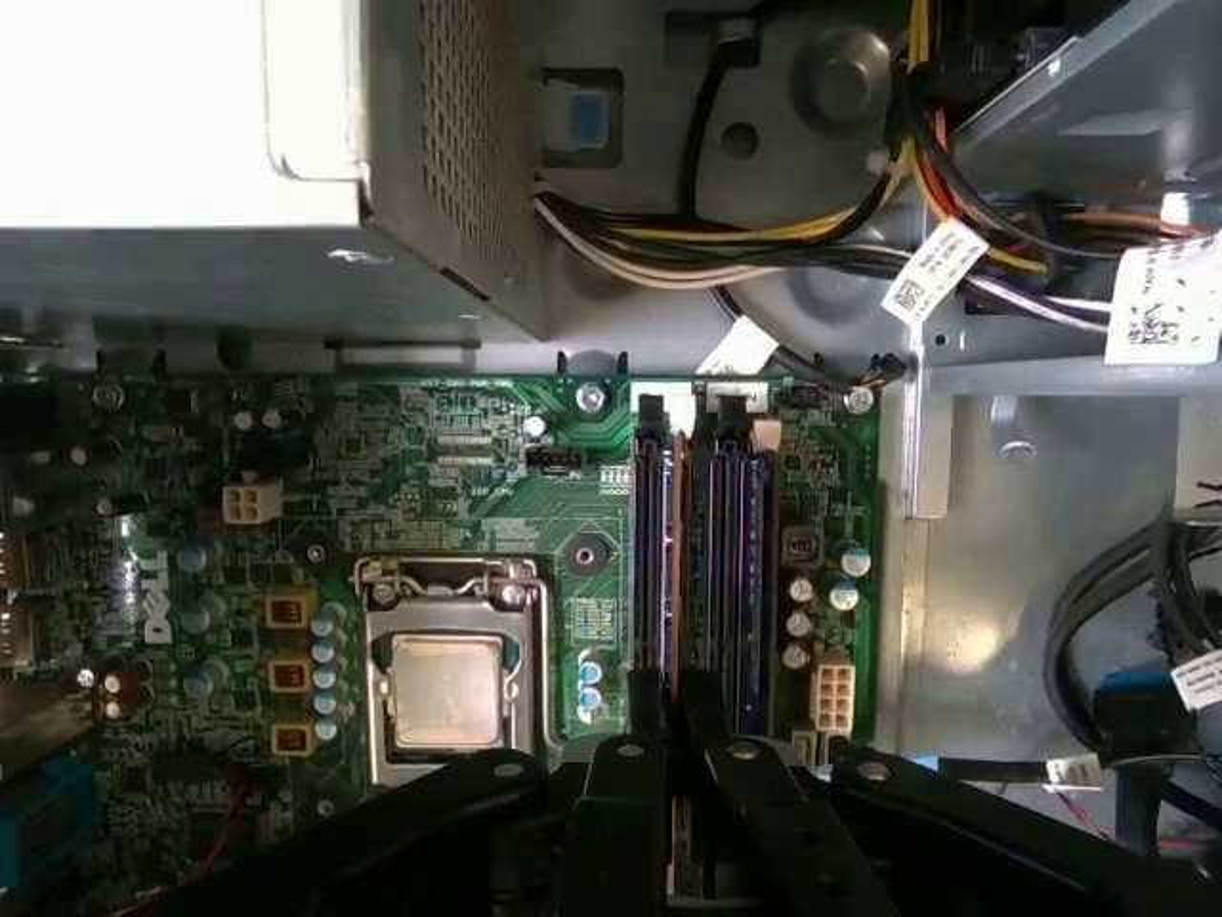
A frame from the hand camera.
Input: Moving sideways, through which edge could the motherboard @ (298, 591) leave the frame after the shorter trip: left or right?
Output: Left
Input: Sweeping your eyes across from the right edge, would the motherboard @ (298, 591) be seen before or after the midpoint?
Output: After
